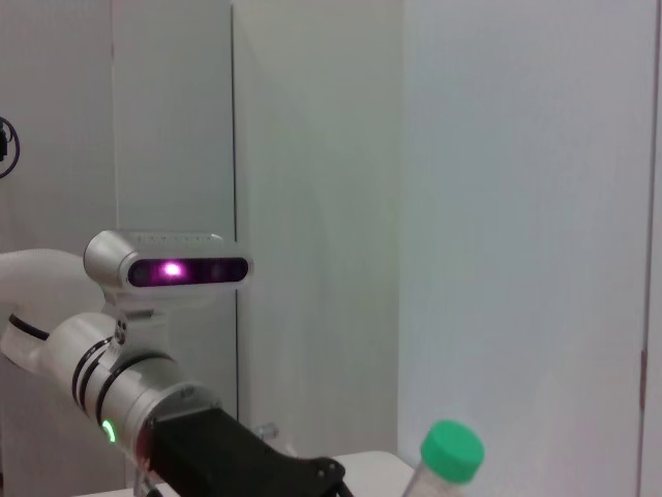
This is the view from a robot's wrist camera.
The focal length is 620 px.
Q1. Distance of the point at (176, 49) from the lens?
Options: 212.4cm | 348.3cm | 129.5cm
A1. 212.4cm

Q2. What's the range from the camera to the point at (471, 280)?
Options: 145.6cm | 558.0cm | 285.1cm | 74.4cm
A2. 74.4cm

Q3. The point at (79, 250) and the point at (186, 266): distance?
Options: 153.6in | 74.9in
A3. 74.9in

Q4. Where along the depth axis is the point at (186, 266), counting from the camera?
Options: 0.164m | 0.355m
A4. 0.355m

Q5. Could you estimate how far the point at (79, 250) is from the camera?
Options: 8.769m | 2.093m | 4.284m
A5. 2.093m

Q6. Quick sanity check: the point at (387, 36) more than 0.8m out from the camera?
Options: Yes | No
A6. Yes

